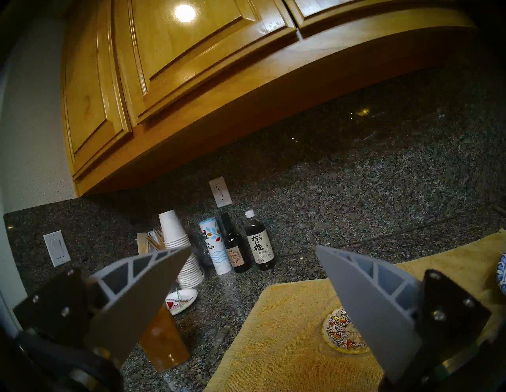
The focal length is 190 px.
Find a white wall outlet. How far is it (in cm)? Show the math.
Position in the image: (218, 187)
Edge pixels: (215, 178), (225, 205)
Size in pixels = sqrt((225 - 215)^2 + (205 - 178)^2) = 29 px
Actual size: about 11.1 cm
Depth = focal length * actual size / size in pixels = 190 * 11.1 / 29 = 72.7 cm
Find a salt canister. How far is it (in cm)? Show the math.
Position in the image: (210, 230)
Edge pixels: (206, 219), (224, 273)
Size in pixels = sqrt((224 - 206)^2 + (273 - 219)^2) = 57 px
Actual size: about 21.1 cm
Depth = focal length * actual size / size in pixels = 190 * 21.1 / 57 = 70.3 cm
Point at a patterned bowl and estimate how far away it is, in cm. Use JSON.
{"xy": [340, 334], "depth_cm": 27.8}
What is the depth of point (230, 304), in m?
0.492
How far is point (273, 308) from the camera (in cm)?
41.5
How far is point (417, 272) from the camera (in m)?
0.346
